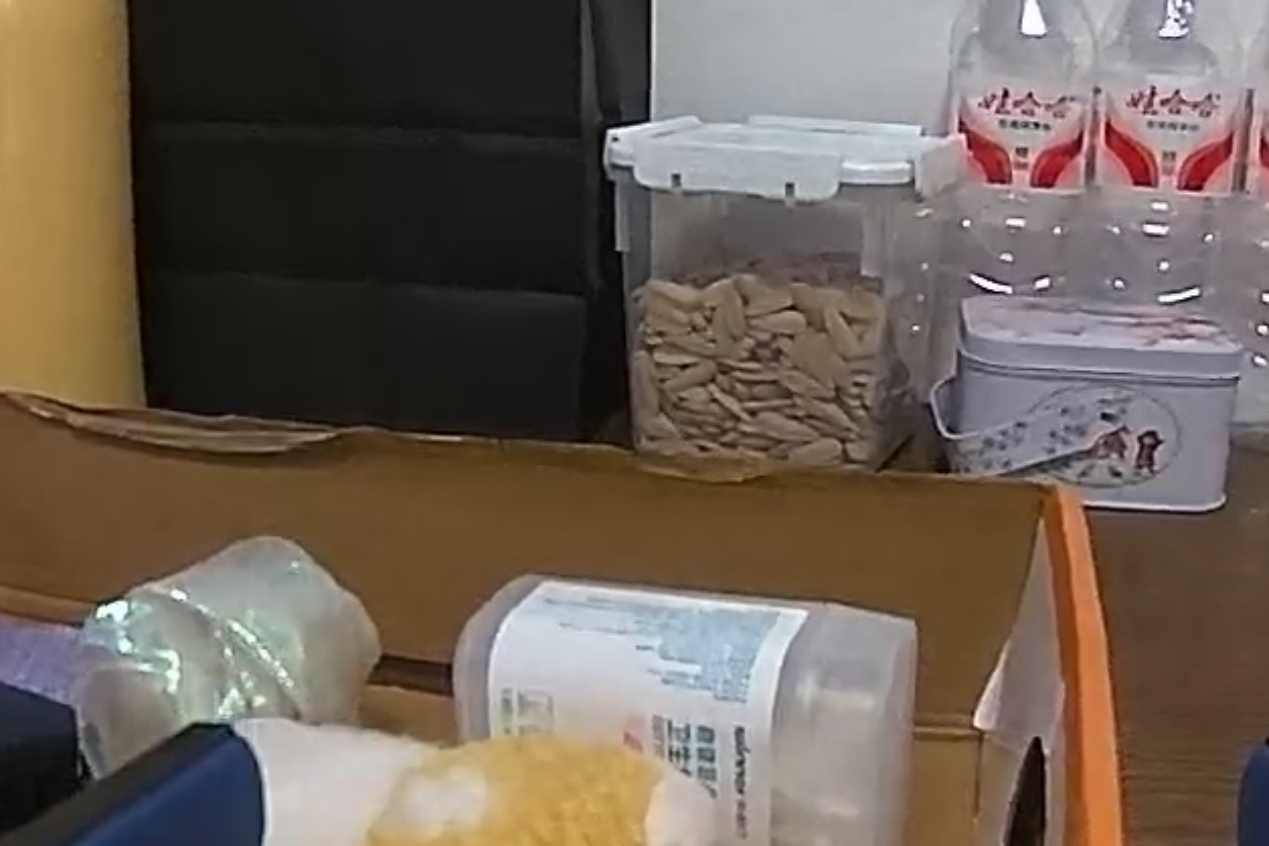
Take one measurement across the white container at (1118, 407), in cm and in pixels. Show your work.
Actual size ≈ 10.7 cm
Edge pixels: (945, 394), (1231, 417)
Size in the image = √((1231 − 945)² + (417 − 394)²) = 287 px
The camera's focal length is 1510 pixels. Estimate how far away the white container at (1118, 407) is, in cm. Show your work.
Distance = focal length × actual size ÷ size in the image = 1510 × 10.7 ÷ 287 = 56.3 cm
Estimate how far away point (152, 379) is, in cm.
60.9
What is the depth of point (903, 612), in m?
0.360
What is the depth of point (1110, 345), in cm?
53.6
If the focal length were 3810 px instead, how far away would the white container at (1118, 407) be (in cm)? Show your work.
Distance = focal length × actual size ÷ size in the image = 3810 × 10.7 ÷ 287 = 142.0 cm
